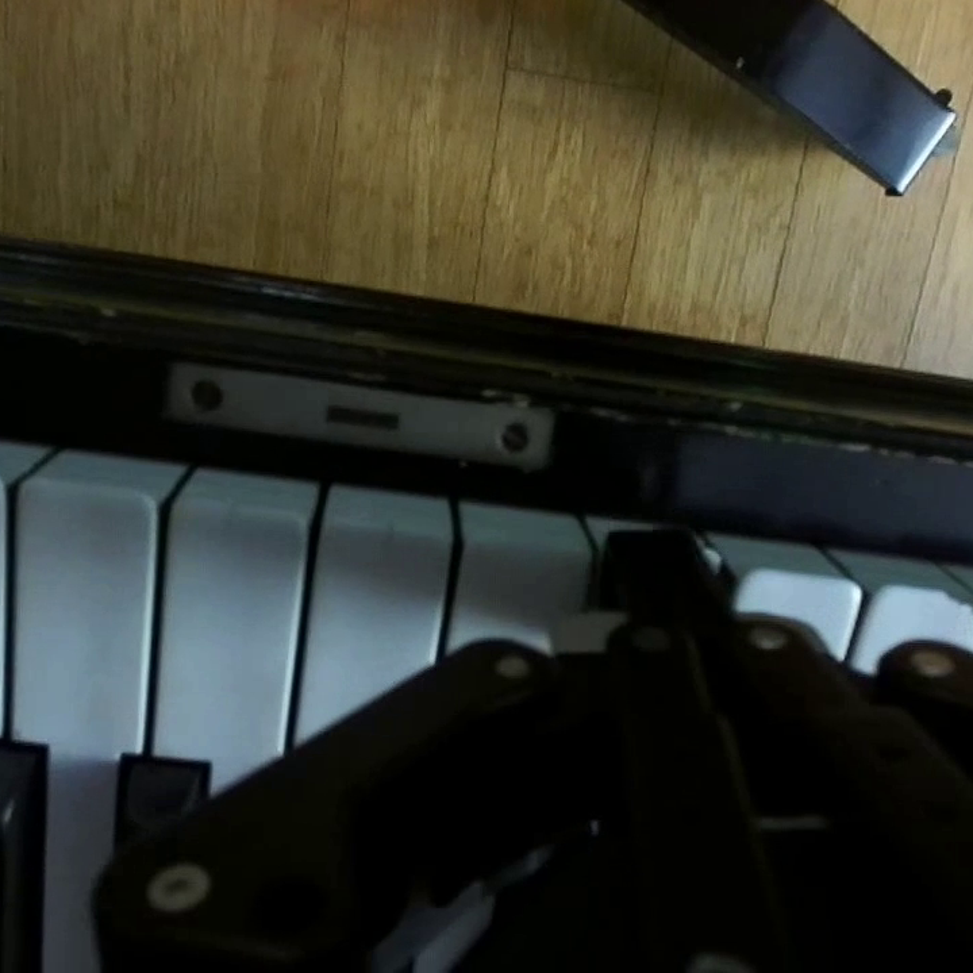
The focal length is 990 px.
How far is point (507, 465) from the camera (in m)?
0.181
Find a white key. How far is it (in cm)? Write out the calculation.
Pixel: (377, 599)
Opposite edges: (310, 613), (440, 629)
Span in the image = √((440 − 310)² + (629 − 613)²) = 131 px
Real span ≈ 2.2 cm
Depth = focal length × real span / span in the image = 990 × 2.2 / 131 = 16.6 cm
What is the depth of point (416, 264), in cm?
87.8
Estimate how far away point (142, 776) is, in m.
0.171
